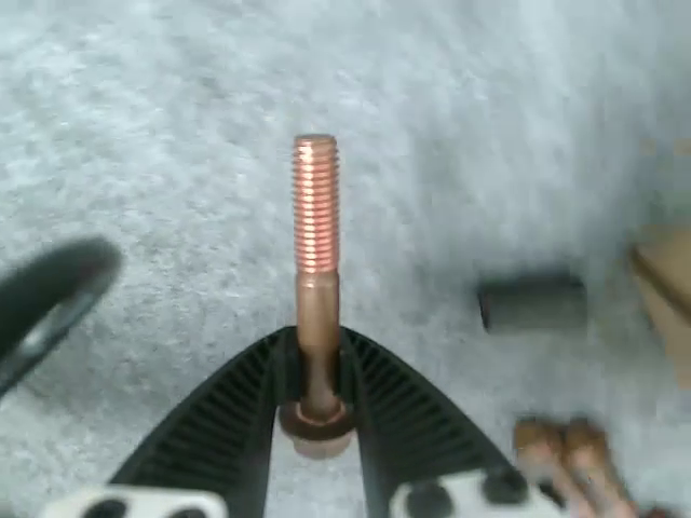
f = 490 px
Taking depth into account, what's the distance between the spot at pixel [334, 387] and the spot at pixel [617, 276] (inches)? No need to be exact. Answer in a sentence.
From the spot at pixel [334, 387] to the spot at pixel [617, 276] it is 5 in.
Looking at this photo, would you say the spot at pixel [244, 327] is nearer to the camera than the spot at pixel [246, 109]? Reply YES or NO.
NO
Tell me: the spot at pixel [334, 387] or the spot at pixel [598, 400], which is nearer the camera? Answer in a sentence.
Depth-wise, of the spot at pixel [334, 387] and the spot at pixel [598, 400], the nearer is the spot at pixel [334, 387].
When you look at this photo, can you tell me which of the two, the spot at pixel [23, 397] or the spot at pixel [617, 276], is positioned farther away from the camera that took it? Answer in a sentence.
As for the spot at pixel [23, 397] and the spot at pixel [617, 276], the farther away is the spot at pixel [23, 397].
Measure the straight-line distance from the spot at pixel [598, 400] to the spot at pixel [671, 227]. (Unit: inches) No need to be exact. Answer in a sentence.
Measured in 3D, the distance from the spot at pixel [598, 400] to the spot at pixel [671, 227] is 3 in.
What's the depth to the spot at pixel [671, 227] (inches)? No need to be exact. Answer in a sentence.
The camera depth at the spot at pixel [671, 227] is 7 in.
